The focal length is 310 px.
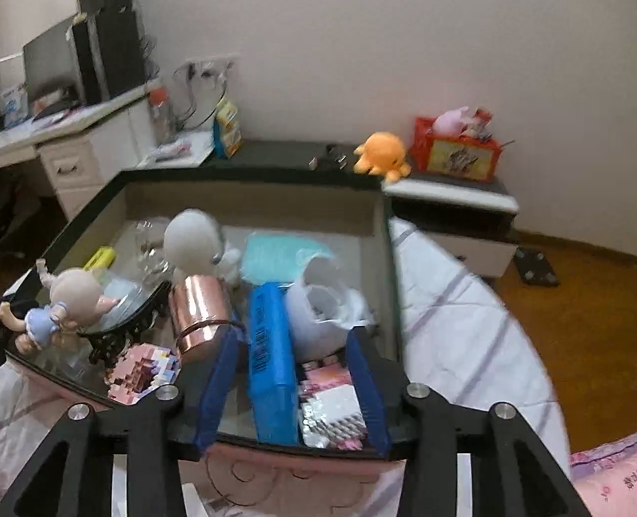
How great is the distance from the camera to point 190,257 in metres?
0.193

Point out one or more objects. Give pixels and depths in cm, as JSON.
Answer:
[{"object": "copper cup", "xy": [199, 312], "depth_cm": 16.9}, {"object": "blue box", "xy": [272, 364], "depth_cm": 15.0}, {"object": "storage box", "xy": [241, 180], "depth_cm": 28.5}]

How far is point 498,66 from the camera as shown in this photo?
92.6 cm

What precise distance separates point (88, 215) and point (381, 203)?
0.276m

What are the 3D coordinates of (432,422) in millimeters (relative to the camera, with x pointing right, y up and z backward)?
(29, -40, -64)

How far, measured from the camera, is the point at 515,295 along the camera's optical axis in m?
1.163

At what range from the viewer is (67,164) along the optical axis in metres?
0.788

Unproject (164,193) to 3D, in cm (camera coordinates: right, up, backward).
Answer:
(-16.2, 7.0, -29.3)

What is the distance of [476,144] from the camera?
973 mm

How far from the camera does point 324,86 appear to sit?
109.4 centimetres

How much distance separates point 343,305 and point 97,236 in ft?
0.815

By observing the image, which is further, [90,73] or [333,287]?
[90,73]

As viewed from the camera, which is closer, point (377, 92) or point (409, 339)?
point (409, 339)

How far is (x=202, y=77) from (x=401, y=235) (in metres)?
1.202

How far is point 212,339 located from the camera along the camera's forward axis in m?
0.149

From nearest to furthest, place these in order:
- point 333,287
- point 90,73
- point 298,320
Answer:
point 298,320 → point 333,287 → point 90,73

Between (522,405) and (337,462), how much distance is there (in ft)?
0.472

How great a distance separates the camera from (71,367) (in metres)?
0.142
